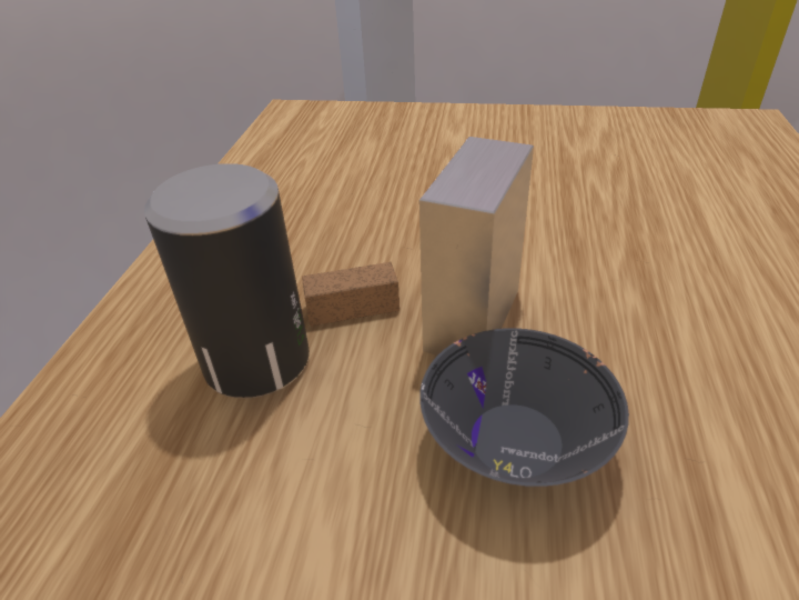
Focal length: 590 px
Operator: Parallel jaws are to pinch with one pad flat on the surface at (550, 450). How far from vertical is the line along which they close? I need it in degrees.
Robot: 0 deg
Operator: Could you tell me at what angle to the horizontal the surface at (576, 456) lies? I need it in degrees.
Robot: 52 deg
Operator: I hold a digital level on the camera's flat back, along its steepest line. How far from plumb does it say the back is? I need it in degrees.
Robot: 39 deg
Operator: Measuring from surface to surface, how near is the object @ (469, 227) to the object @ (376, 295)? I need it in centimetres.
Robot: 2.9 cm
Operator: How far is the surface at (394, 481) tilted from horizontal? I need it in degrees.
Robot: 0 deg
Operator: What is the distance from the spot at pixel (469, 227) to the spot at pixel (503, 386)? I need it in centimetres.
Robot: 9.3 cm
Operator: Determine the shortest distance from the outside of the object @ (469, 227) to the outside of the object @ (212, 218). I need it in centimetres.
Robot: 7.1 cm
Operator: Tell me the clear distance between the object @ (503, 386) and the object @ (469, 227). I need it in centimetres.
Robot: 0.7 cm
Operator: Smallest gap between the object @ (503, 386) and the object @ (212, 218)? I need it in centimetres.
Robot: 8.2 cm
